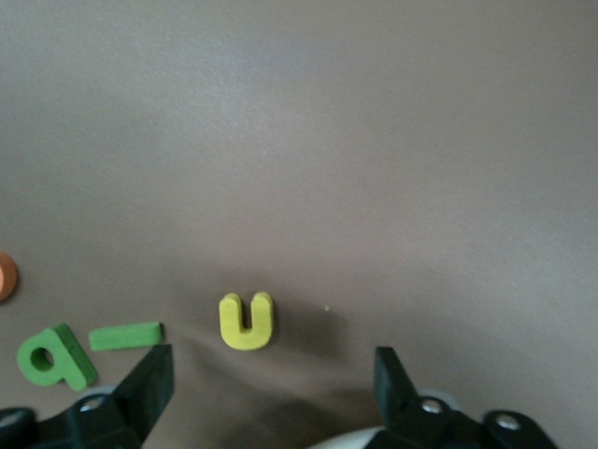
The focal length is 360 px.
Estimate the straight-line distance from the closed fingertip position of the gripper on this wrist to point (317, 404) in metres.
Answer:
0.032

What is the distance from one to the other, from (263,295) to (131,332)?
63 mm

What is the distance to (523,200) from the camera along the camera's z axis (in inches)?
6.51

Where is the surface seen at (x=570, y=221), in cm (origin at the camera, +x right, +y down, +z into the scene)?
(12.4, -0.2, 16.6)

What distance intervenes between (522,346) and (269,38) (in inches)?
7.28

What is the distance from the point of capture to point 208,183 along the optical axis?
0.545 ft

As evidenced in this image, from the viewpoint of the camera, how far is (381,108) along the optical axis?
0.164m

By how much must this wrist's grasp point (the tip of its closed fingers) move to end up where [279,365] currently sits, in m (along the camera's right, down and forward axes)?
(0.001, 0.006, 0.006)

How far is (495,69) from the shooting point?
162 millimetres

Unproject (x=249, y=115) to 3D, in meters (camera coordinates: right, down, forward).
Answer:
(-0.024, -0.050, 0.164)

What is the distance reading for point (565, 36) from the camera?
161 mm

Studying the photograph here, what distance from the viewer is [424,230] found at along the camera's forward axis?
0.167 m

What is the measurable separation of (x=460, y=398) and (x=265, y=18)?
0.198 meters

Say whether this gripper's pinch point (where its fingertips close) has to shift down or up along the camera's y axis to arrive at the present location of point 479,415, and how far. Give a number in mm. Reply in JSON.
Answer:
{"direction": "down", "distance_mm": 31}

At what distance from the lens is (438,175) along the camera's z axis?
16.5 cm

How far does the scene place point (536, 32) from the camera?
16.1 centimetres

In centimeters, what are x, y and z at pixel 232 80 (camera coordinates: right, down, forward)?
(-3.1, -6.6, 16.3)

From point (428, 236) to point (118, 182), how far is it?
0.145m

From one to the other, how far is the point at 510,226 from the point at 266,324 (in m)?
0.121

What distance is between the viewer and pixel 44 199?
0.548ft

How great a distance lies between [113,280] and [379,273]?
125 millimetres

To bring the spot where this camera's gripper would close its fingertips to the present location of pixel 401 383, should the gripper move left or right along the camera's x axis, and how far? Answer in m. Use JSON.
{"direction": "right", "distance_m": 0.044}
